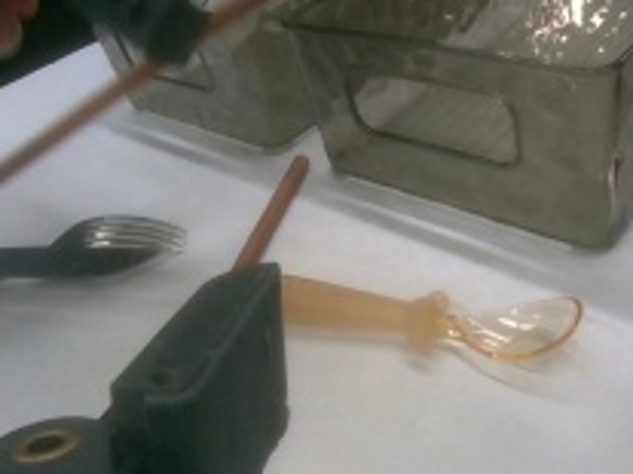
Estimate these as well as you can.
The z-distance from the camera to the spot at (616, 194) is 22.7 cm.
The estimated depth of the spot at (258, 188) from the camera is 34.3 cm.
From the camera's viewpoint, the closer of the spot at (435, 432) and the spot at (325, 96) is the spot at (435, 432).
Looking through the camera, the spot at (536, 108) is about 21.9 cm away.
Of the two, the spot at (188, 77) and the spot at (169, 264), the one nearest the camera is the spot at (169, 264).
